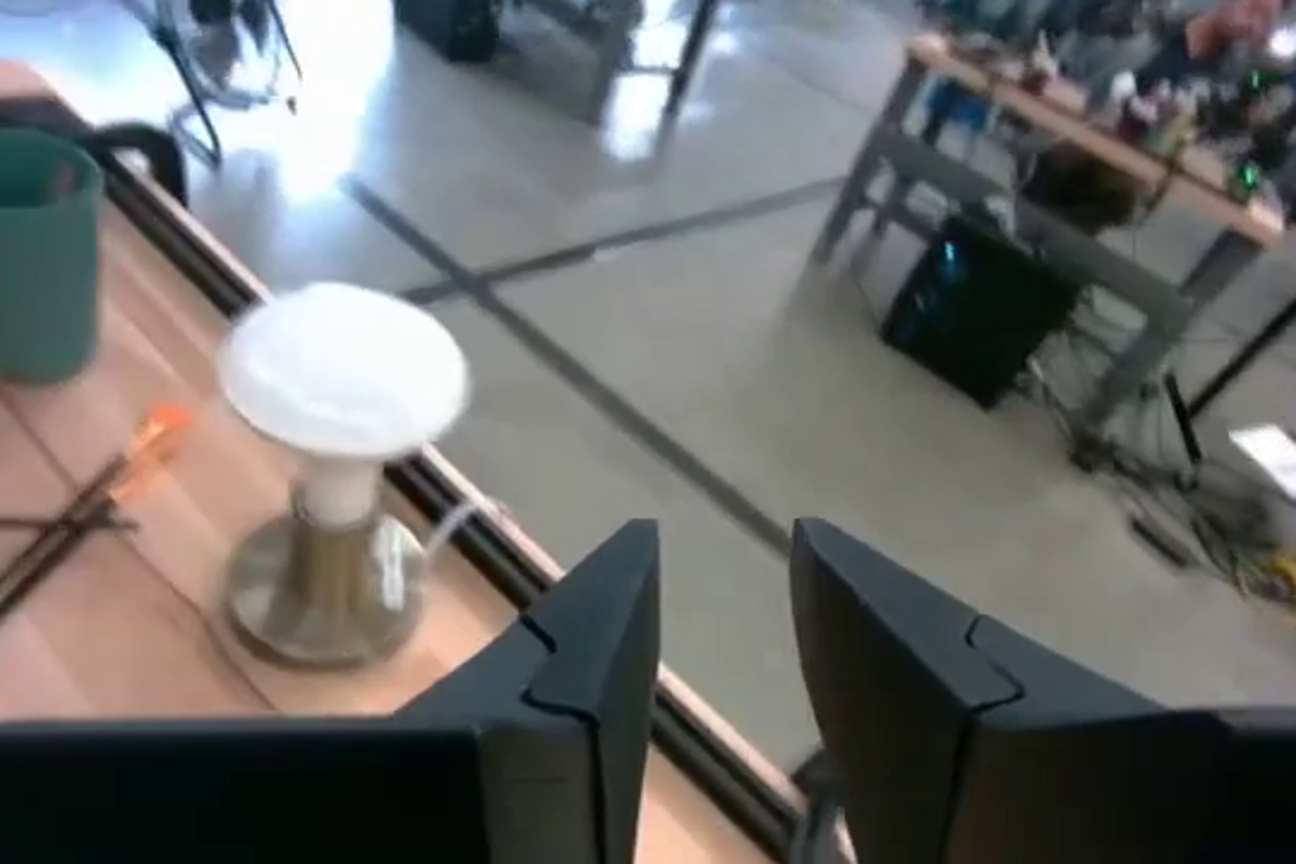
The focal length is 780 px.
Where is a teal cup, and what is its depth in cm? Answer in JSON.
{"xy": [3, 181], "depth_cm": 41.9}
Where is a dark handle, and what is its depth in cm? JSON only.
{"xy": [114, 140], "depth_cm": 60.7}
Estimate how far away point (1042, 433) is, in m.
2.58
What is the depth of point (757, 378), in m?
2.30
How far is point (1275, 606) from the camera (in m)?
2.27
